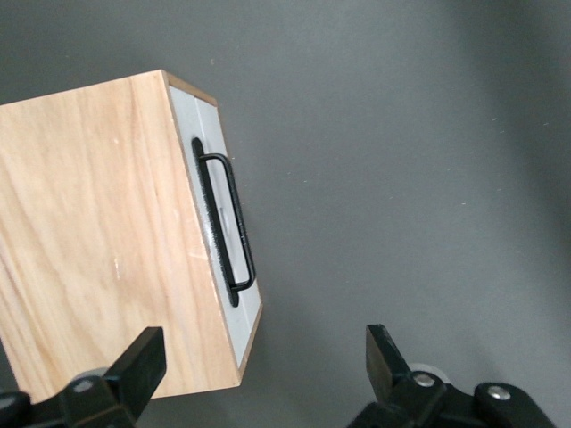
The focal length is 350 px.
Horizontal and vertical move so the jaws point at the box at [98, 241]? Reply in plain English.
19.1 centimeters to the left and 2.0 centimeters up should do it.
From the camera, how far is the box at [98, 241]? Reply in plain English.
Looks like 36.5 centimeters.
